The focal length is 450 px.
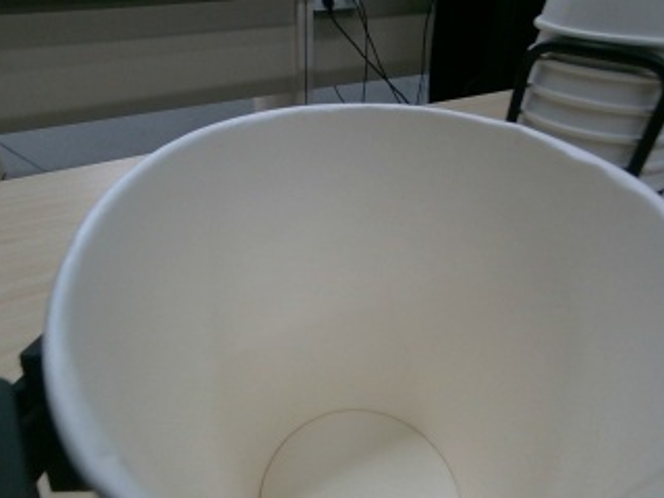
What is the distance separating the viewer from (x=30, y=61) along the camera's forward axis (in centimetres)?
129.5

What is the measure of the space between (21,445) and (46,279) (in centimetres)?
26.0

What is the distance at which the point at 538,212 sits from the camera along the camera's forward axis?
10.1cm

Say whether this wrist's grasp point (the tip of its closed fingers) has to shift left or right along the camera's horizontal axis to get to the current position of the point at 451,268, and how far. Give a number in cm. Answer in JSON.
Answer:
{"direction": "right", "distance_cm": 3.0}

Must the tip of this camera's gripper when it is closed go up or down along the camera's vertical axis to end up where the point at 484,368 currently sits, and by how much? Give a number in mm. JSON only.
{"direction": "down", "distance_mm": 27}

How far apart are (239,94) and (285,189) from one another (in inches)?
64.64

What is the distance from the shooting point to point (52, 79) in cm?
134.4

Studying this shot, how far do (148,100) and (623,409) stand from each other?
166.5 cm

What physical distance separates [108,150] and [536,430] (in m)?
1.739

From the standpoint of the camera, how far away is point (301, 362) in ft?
0.519

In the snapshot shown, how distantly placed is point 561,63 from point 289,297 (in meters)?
0.183

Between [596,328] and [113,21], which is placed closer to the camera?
[596,328]

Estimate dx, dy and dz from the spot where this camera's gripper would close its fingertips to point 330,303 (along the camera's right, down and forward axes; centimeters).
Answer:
(-0.5, 1.1, 3.7)

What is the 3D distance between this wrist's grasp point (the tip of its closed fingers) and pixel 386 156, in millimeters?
35

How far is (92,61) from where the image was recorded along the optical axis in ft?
4.491

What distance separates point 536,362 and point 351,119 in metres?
0.074

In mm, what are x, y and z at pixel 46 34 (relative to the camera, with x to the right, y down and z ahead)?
(-841, -634, 1283)

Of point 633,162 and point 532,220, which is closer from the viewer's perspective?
point 532,220

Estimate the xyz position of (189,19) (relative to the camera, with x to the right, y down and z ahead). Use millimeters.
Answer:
(-462, -744, 1436)

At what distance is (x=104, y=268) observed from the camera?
75mm

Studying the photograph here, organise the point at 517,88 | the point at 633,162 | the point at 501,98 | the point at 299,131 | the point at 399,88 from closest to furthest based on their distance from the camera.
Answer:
the point at 299,131 → the point at 633,162 → the point at 517,88 → the point at 501,98 → the point at 399,88

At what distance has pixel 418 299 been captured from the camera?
0.146 metres

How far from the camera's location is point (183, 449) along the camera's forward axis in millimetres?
92

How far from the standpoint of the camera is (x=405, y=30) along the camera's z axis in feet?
5.645

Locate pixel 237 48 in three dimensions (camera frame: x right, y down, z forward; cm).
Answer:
(-32.8, -69.4, 154.4)

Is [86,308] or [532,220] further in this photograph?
[532,220]

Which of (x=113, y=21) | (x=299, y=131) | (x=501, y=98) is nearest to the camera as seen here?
(x=299, y=131)
